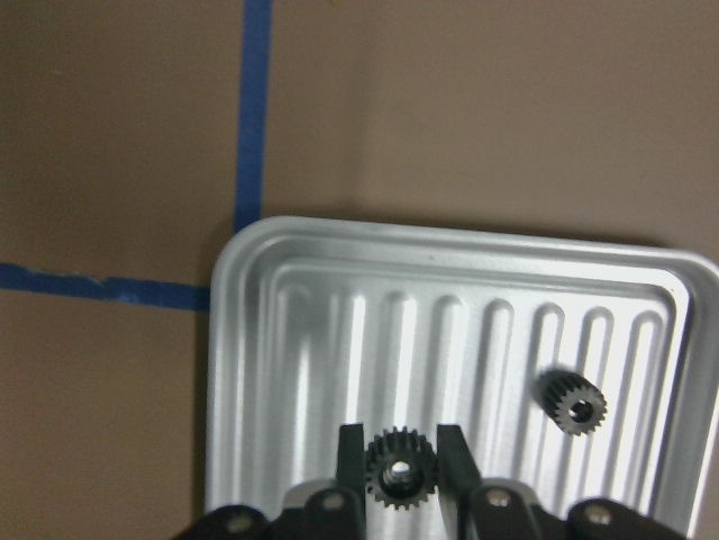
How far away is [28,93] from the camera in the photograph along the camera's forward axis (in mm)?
189

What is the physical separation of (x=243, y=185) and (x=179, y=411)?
0.10m

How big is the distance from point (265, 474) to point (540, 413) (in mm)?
117

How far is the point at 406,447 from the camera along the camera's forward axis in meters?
0.14

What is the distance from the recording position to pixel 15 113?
0.19 metres

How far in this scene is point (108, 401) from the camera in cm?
21.1

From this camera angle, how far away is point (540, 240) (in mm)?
193

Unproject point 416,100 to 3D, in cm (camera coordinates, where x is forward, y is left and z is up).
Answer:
(19.6, -2.0, 6.3)

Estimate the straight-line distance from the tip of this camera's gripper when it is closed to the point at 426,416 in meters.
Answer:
0.06

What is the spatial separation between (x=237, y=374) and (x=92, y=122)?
10.9 cm

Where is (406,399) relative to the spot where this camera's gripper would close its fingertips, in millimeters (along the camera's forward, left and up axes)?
(54, -6, 4)

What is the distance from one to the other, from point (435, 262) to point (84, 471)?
16.8 cm

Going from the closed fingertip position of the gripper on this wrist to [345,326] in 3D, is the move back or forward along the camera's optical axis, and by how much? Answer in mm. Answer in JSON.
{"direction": "forward", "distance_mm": 48}

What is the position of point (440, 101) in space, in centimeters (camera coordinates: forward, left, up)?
(19.6, -3.0, 6.3)

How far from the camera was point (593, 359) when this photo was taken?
214 mm

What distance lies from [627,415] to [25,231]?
252 millimetres

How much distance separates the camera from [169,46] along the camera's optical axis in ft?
0.62

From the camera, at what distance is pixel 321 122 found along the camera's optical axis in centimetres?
19.6

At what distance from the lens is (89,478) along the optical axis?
216mm

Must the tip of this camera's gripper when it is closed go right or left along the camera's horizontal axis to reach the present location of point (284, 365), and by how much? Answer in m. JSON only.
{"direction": "left", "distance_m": 0.043}

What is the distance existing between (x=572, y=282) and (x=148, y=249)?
0.17m

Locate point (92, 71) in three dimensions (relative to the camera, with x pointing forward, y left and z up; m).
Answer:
(0.188, 0.097, 0.072)
